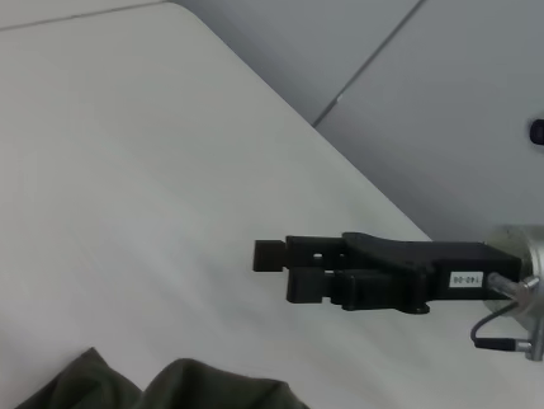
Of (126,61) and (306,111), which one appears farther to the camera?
(306,111)

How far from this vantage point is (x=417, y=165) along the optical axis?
81.7cm

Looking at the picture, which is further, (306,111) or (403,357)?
(306,111)

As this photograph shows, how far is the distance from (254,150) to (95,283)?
0.271m

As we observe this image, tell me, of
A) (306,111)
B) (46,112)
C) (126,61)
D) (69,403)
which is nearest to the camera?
(69,403)

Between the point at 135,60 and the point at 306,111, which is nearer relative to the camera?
the point at 135,60

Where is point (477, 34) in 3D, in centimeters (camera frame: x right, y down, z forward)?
(19.4, -16.2, 75.7)

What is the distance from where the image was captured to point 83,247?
0.488 metres

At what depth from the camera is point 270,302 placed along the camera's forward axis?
0.568 metres

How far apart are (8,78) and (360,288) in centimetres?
30.3

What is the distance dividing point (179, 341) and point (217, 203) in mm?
156

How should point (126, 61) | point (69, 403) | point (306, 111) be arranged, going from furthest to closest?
point (306, 111)
point (126, 61)
point (69, 403)

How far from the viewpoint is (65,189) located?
515 mm

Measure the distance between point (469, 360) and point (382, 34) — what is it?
0.329 m

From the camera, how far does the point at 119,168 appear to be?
0.567 m

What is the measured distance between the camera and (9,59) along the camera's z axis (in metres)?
0.577

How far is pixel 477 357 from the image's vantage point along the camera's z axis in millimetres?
695

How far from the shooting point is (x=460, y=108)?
0.782m

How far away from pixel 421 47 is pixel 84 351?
19.36 inches

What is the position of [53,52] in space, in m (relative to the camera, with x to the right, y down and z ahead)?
(-0.177, -0.123, 0.619)

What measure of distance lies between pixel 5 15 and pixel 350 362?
1.262ft

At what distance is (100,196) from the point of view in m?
0.533

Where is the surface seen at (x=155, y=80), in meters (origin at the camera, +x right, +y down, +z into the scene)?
(-0.104, -0.111, 0.685)
